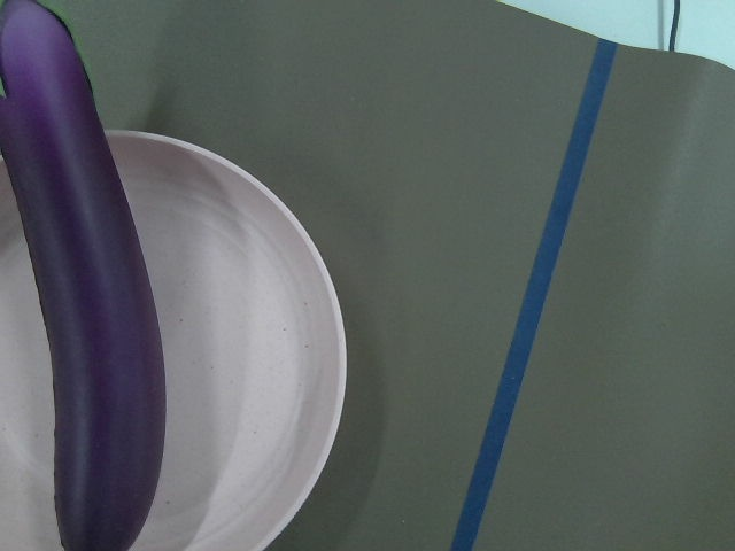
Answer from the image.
From the camera, how far is the eggplant at pixel (99, 320)?
1: 0.281 m
2: 0.396 m
3: 0.142 m
4: 0.200 m
4: 0.200 m
Estimate the distance from the camera to the spot at pixel (570, 279).
1: 0.101 m
2: 0.429 m
3: 0.164 m
4: 0.265 m
4: 0.265 m
the depth at the spot at pixel (392, 361)?
1: 0.256 m
2: 0.487 m
1: 0.256 m
How far does the camera sit from the spot at pixel (660, 320)?
1: 0.547 m
2: 0.266 m
2: 0.266 m
Which one is more in the foreground, the spot at pixel (611, 235) or the spot at pixel (92, 179)?
1: the spot at pixel (611, 235)
2: the spot at pixel (92, 179)
2: the spot at pixel (92, 179)
